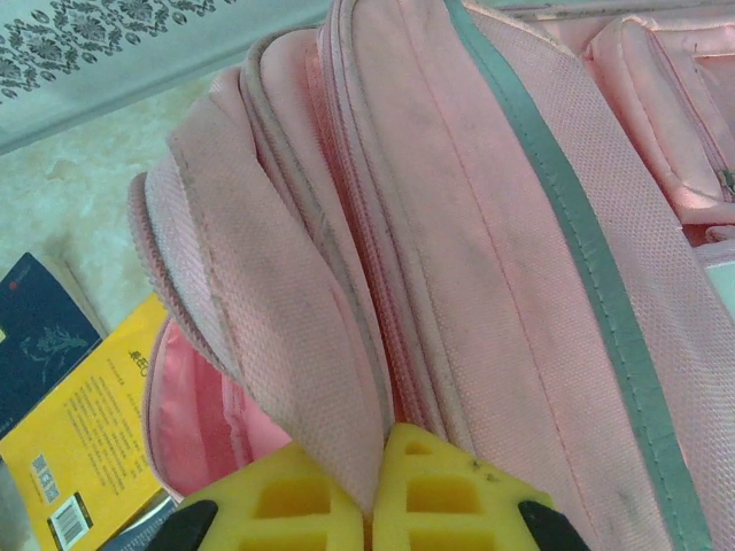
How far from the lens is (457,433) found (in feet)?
0.334

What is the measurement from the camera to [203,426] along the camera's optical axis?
13.4 centimetres

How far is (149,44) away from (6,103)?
0.683ft

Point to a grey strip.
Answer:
(574, 230)

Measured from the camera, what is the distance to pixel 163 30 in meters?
0.479

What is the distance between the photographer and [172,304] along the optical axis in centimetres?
7.7

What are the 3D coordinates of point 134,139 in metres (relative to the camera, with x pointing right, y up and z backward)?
(-0.261, 0.158, -0.503)

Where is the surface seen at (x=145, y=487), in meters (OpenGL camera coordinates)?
(-0.182, -0.169, -0.365)

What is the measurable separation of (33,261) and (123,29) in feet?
0.851

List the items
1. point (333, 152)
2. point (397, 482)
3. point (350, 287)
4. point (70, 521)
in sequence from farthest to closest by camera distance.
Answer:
point (70, 521)
point (333, 152)
point (350, 287)
point (397, 482)

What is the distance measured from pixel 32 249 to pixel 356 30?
0.534m

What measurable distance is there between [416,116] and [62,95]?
1.926 ft

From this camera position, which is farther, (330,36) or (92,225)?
(92,225)

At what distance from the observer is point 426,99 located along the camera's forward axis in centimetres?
13.5

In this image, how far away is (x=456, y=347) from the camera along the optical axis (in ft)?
0.353

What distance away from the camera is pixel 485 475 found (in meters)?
0.071

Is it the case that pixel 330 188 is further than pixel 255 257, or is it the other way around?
pixel 330 188

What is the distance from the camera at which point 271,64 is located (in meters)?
0.114
